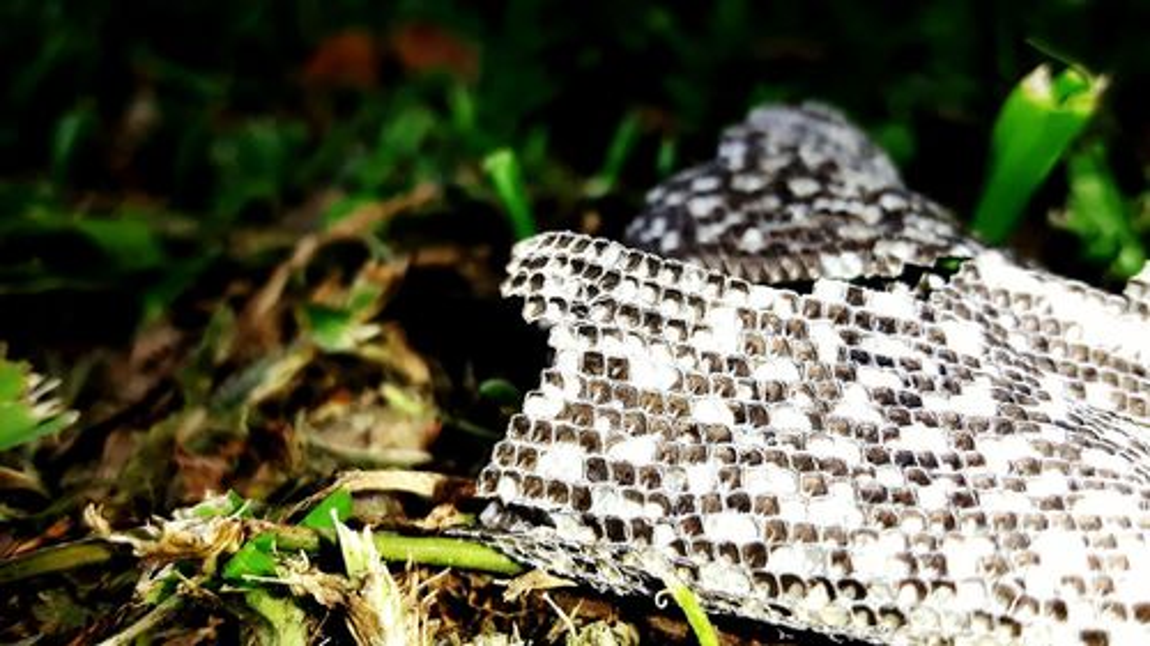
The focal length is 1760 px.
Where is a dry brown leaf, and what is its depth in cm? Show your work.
Pixel: (343, 60)
Endpoints: (304, 70), (378, 54)
Size in the image = sqrt((378 - 304)**2 + (70 - 54)**2) = 76 px
True size ~ 2.0 cm
Distance = focal length * true size / size in the image = 1760 * 2.0 / 76 = 46.3 cm
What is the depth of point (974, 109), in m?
0.43
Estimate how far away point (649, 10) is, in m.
0.46
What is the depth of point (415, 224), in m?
0.39
